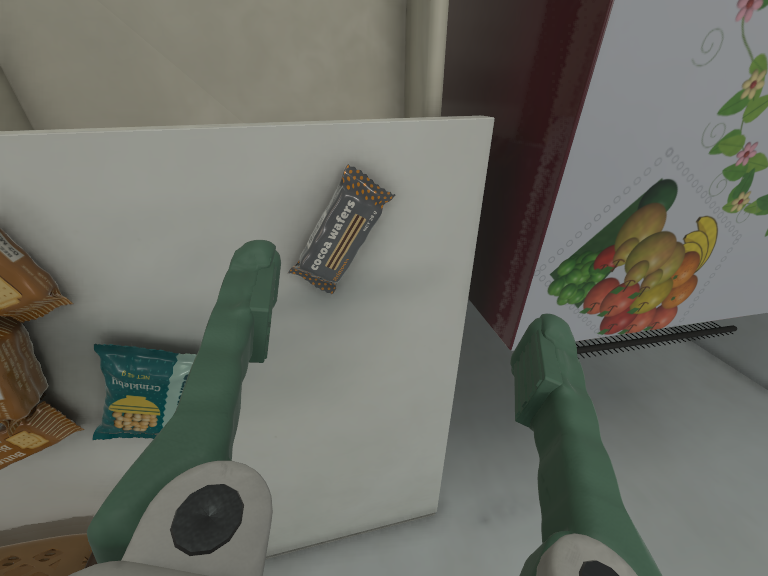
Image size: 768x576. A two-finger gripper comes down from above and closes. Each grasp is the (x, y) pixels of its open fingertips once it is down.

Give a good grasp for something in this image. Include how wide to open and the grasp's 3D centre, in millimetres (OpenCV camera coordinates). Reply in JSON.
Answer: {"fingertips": [[305, 215], [366, 247]], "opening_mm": 63, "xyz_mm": [-42, -51, 297]}

